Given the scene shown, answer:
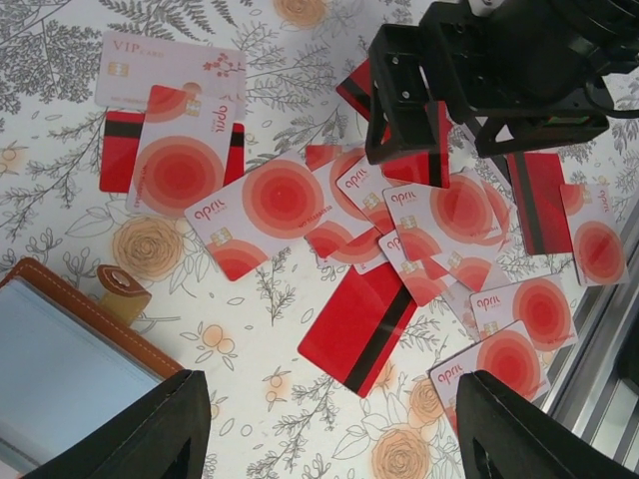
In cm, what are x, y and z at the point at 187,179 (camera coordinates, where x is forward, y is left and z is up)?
(27.3, 8.3, 3.8)

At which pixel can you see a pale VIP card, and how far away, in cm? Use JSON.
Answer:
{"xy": [166, 69], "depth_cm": 28.5}

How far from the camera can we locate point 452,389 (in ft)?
0.934

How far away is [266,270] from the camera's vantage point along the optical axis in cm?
27.4

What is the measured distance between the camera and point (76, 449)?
0.207ft

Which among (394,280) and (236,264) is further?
(394,280)

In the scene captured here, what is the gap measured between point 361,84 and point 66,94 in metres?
0.199

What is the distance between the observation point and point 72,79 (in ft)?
0.883

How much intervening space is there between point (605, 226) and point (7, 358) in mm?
425

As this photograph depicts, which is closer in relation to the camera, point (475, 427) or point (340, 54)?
point (475, 427)

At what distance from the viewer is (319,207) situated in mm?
291

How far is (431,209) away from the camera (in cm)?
31.1

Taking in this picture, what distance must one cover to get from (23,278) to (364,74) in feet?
0.852

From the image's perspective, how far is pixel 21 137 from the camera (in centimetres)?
25.3

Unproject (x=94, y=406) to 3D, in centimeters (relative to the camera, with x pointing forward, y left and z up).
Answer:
(21.4, 11.1, -8.2)

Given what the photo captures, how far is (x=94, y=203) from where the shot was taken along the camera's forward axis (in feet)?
0.839

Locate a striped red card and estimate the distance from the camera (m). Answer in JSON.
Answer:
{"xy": [372, 324], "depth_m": 0.284}

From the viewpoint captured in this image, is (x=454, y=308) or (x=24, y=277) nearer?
(x=24, y=277)

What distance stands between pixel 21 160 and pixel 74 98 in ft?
0.161

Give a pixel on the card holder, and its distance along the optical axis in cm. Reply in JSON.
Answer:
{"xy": [32, 369], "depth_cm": 21.0}
